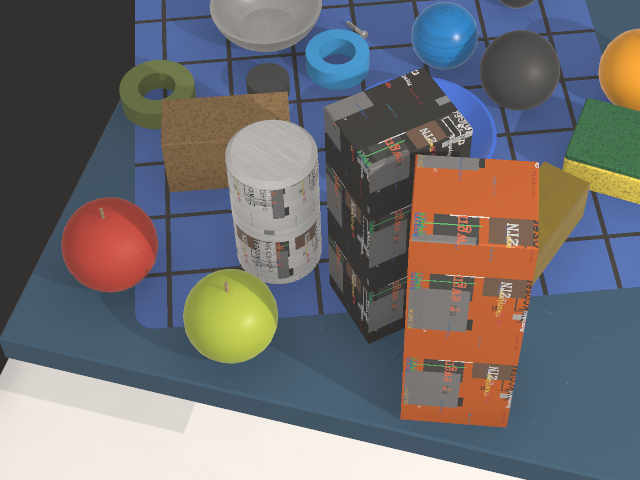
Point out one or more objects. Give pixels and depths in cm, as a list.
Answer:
- can [275,200]: 91.4 cm
- ball [519,70]: 105.3 cm

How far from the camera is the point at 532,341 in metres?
0.96

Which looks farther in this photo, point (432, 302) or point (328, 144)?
point (328, 144)

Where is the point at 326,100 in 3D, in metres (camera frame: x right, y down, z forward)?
(0.006, -0.120, 1.116)

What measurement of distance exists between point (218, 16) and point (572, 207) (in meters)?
0.37

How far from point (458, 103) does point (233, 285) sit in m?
0.28

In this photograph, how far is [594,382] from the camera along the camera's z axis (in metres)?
0.94

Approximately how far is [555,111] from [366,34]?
18.4 centimetres

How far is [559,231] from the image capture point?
986 millimetres

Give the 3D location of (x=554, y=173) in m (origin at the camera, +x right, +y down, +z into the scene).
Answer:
(0.182, -0.052, 1.006)

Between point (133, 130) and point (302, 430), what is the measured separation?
67.7 centimetres

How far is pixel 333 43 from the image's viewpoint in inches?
44.83

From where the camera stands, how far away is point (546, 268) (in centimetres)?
100.2

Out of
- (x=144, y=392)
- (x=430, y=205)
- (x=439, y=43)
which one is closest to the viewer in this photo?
(x=430, y=205)

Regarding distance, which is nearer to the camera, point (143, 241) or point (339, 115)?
point (339, 115)

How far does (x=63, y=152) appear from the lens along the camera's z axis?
1.79 meters

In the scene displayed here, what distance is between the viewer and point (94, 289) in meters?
0.98

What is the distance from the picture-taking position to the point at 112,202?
0.97m
